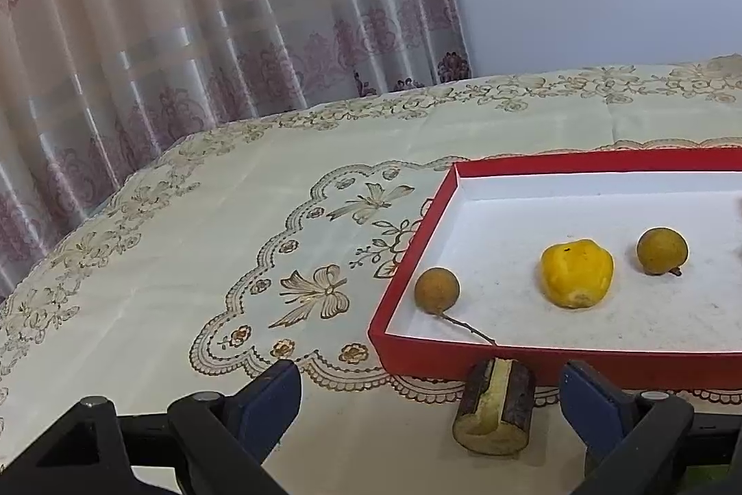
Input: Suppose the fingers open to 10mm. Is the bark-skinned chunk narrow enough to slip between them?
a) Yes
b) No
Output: b
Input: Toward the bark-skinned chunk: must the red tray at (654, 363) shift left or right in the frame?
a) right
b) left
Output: b
